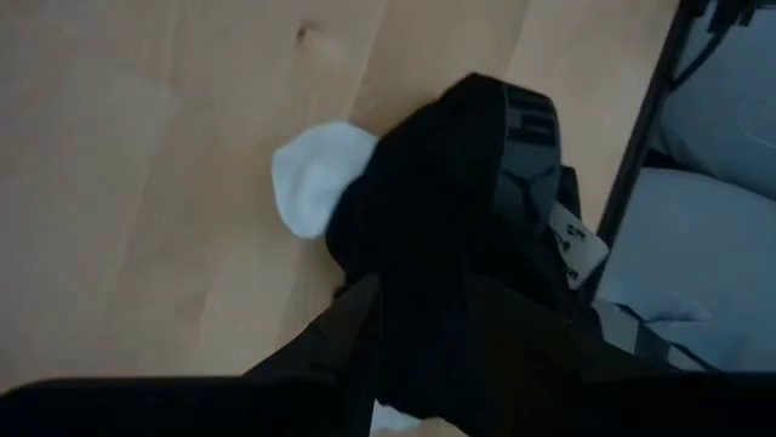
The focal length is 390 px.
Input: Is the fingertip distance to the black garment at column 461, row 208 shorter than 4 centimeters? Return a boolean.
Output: false
